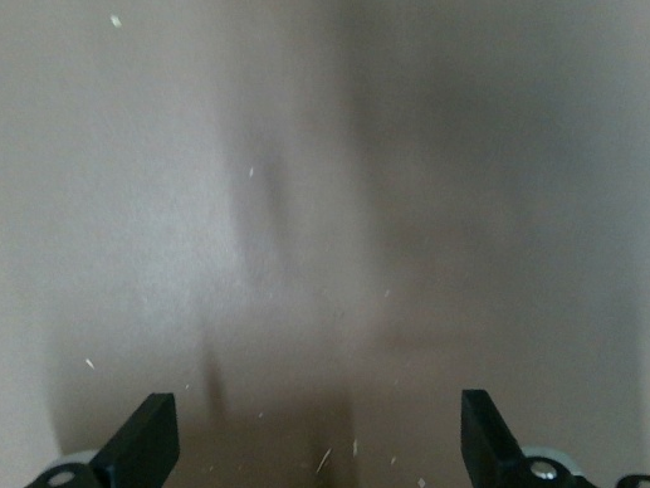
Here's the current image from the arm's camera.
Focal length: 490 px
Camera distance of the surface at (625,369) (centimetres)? 30.5
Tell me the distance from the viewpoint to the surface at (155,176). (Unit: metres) 0.271
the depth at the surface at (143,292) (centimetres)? 28.1
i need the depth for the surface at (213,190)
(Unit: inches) 10.8
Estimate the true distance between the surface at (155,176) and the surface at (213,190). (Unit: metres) 0.032
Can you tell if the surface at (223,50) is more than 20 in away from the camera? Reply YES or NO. NO
